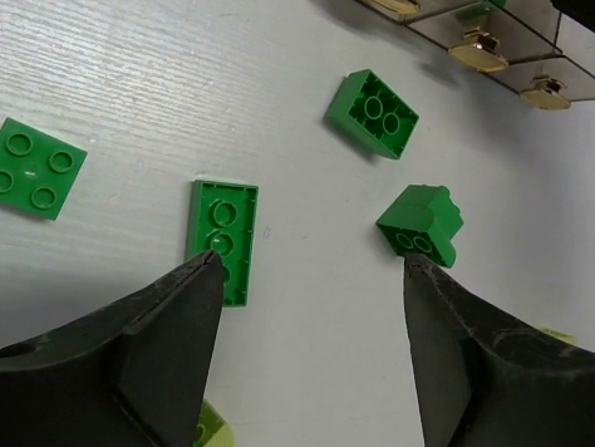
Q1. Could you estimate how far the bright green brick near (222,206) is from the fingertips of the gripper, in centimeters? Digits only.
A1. 11.7

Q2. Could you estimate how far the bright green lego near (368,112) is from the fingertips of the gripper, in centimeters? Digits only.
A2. 16.4

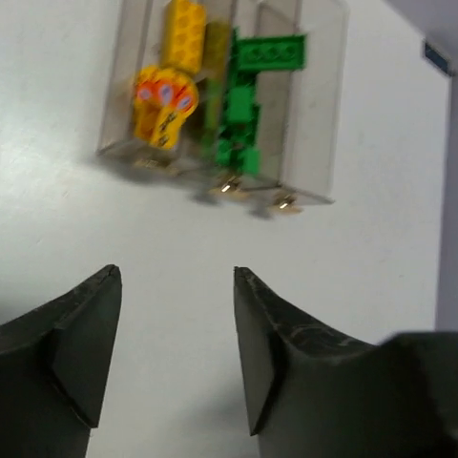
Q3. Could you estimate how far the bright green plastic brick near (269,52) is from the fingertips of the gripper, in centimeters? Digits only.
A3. 29.8

